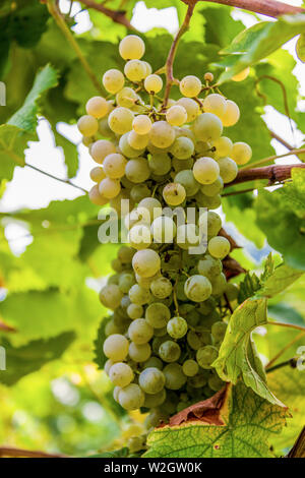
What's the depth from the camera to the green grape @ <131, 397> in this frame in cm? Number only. 42
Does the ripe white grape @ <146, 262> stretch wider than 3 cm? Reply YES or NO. NO
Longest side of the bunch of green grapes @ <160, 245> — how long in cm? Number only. 21
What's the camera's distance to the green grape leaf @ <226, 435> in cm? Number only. 40
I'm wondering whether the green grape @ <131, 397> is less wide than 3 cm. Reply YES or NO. YES
